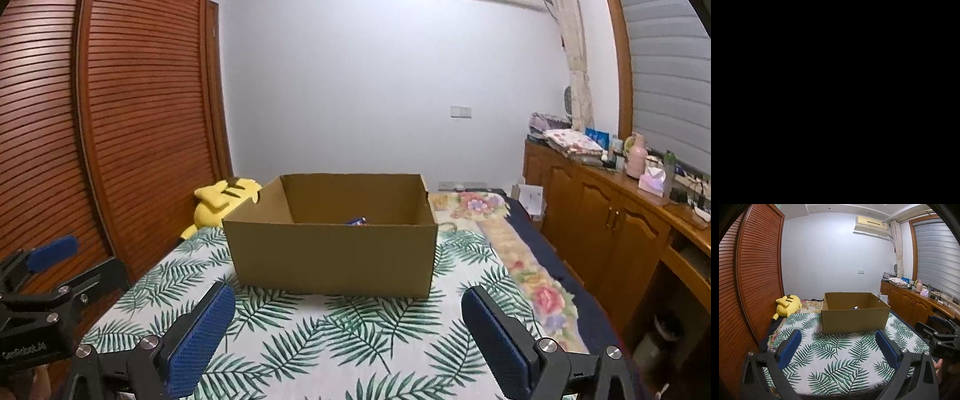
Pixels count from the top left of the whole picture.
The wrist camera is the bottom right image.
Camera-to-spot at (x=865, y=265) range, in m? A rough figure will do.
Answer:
2.0 metres
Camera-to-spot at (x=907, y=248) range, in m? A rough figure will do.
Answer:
1.4 metres
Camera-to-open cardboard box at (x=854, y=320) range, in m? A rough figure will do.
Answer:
0.4 metres
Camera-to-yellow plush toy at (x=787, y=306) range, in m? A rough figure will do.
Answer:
0.9 metres
